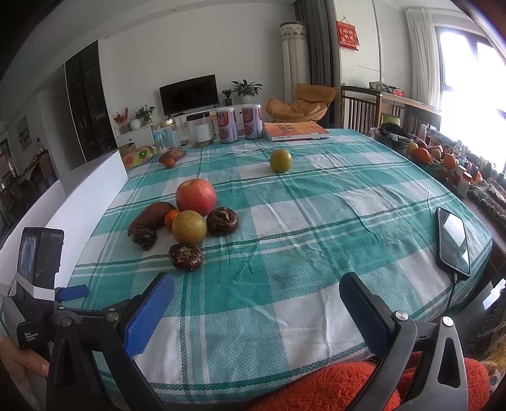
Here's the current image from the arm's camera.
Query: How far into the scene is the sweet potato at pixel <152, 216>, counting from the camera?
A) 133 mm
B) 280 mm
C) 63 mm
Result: B)
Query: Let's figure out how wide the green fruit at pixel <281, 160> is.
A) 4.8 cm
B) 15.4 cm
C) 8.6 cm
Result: A)
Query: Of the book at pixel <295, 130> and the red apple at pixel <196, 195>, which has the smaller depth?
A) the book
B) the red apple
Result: B)
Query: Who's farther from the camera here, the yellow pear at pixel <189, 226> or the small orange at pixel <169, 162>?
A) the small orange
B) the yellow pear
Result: A)
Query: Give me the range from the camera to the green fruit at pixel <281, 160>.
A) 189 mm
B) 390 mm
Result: B)
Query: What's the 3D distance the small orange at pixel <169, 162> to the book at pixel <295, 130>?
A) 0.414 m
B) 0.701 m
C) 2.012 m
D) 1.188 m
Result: A)
